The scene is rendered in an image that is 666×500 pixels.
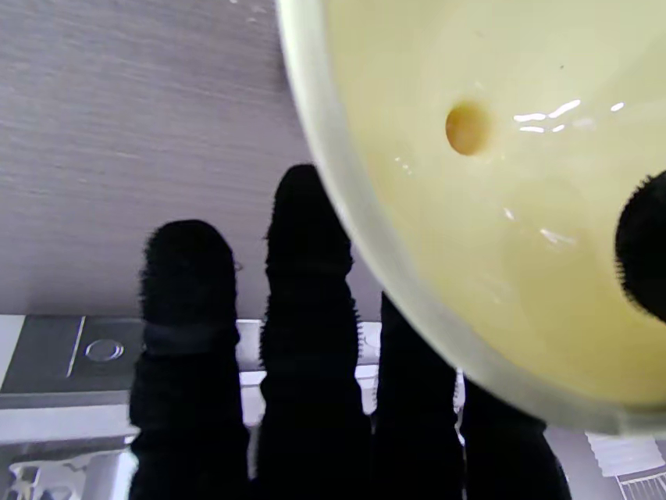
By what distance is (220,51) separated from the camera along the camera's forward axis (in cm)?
12.9

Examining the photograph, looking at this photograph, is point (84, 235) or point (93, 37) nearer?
point (93, 37)

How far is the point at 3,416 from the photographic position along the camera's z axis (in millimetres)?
337

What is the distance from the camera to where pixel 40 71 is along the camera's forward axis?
137mm

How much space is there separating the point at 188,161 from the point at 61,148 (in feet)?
0.146

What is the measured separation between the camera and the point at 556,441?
1.446ft

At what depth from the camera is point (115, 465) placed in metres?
0.340

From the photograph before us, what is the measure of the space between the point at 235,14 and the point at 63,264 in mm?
222

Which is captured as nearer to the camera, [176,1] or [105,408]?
[176,1]

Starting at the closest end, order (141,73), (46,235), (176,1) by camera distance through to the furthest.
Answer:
(176,1) → (141,73) → (46,235)

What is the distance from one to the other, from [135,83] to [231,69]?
0.032 m

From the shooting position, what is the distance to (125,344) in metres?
0.386

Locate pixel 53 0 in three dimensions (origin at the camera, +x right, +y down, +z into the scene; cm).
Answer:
(-7.0, -6.3, 11.6)

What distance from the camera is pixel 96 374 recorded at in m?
0.367

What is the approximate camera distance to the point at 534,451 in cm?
9.7

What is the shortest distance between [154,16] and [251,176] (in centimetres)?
7.9

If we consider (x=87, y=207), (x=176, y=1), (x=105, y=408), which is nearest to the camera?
(x=176, y=1)

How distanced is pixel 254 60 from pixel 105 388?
1.074 feet

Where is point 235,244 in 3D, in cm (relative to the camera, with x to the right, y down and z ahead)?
(-5.6, -0.3, 26.0)

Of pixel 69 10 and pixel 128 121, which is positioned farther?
pixel 128 121

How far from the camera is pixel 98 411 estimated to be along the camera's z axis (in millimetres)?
352

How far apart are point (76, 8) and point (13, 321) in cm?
34.0

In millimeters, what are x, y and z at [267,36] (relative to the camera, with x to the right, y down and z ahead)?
(-18, -61, 124)
